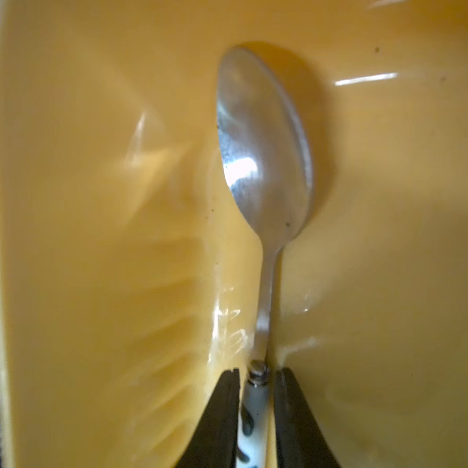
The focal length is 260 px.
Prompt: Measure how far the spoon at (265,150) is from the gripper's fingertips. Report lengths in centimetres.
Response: 8 centimetres

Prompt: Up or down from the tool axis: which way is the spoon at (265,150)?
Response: up

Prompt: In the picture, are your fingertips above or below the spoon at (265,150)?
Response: below

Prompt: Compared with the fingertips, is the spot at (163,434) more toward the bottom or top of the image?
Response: bottom

